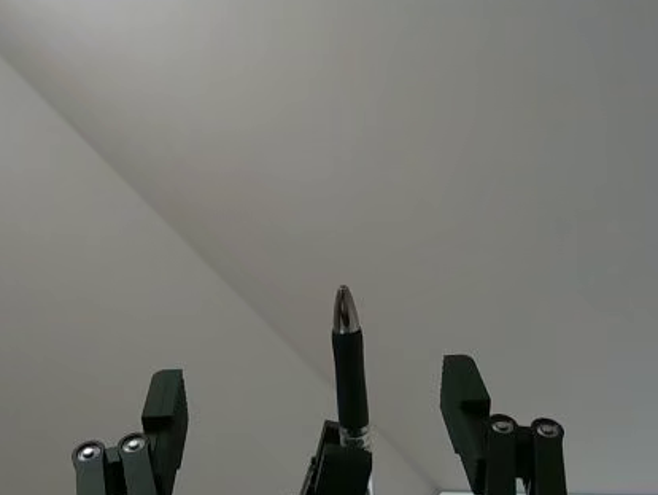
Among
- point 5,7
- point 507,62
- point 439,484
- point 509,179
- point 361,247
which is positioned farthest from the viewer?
point 439,484

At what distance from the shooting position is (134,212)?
2.770ft

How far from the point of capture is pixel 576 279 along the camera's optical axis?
466mm

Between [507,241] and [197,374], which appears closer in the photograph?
[507,241]

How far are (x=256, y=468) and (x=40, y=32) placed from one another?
2.005 feet

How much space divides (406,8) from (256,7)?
0.455 ft

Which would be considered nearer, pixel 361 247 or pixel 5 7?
pixel 361 247

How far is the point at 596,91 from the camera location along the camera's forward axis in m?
0.351

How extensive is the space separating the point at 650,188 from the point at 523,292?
157mm

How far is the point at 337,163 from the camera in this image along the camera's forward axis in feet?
1.798

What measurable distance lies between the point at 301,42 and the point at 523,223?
0.702 ft

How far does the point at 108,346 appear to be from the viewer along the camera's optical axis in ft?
2.553

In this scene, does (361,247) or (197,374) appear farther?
(197,374)

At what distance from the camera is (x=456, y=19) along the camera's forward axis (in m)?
0.375

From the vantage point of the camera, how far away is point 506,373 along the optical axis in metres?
0.607

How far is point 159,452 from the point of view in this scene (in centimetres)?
15.4

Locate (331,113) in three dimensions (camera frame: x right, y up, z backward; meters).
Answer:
(0.002, 0.110, -0.507)

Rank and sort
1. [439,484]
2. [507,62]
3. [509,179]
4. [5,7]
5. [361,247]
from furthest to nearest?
[439,484]
[5,7]
[361,247]
[509,179]
[507,62]

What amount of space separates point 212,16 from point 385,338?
39.0cm

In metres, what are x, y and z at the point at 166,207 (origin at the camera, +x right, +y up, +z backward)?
(-0.225, 0.055, -0.853)

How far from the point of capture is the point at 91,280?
31.10 inches

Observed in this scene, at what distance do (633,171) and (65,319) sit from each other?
0.651 metres

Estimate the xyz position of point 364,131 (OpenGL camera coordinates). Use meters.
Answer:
(0.028, 0.093, -0.496)
